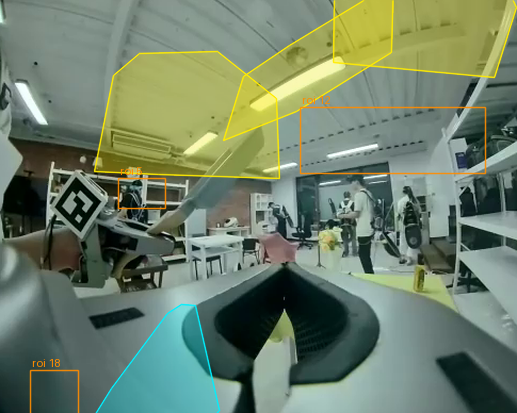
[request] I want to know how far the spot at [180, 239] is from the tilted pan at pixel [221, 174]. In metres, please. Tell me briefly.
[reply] Estimated: 3.98 m.
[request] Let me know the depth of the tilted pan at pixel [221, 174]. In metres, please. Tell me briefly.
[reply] Its depth is about 0.26 m.
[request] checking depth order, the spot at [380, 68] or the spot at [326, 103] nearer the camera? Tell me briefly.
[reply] I'd say the spot at [380, 68].
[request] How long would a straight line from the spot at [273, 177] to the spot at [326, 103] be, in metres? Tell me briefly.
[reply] It comes to 2.95 m.
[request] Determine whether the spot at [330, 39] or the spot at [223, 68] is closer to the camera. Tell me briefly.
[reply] The nearer one is the spot at [330, 39].
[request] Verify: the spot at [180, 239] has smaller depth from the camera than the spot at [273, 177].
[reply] Yes
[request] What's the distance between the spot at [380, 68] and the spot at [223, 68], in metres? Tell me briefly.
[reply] That's roughly 1.98 m.
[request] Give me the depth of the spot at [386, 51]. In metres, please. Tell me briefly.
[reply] Estimated at 0.82 m.
